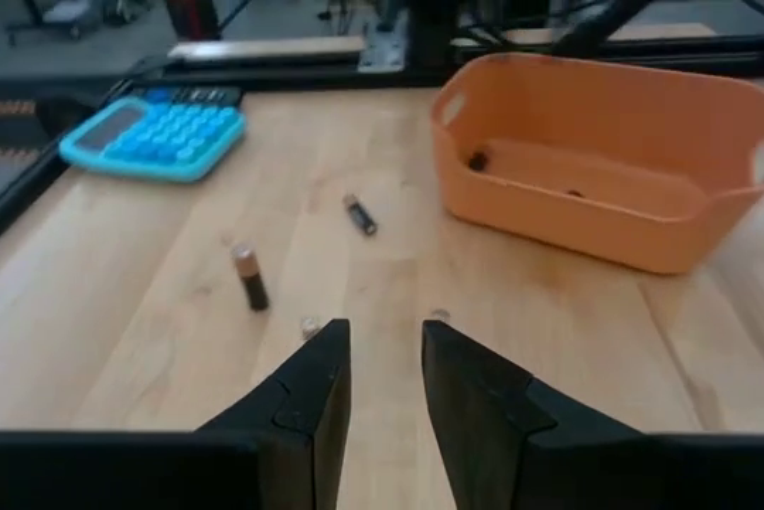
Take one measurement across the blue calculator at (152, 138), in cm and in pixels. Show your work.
Physical span ≈ 16.3 cm
Endpoints: (72, 131), (231, 146)
Apparent span = √((231 − 72)² + (146 − 131)²) = 160 px
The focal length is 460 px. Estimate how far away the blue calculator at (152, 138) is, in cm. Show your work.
Depth = focal length × physical span ÷ apparent span = 460 × 16.3 ÷ 160 = 46.9 cm
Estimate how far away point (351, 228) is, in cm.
35.3
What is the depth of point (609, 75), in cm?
34.4
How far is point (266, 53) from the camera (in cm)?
61.0
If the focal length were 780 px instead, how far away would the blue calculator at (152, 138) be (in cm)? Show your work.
Depth = focal length × physical span ÷ apparent span = 780 × 16.3 ÷ 160 = 79.5 cm
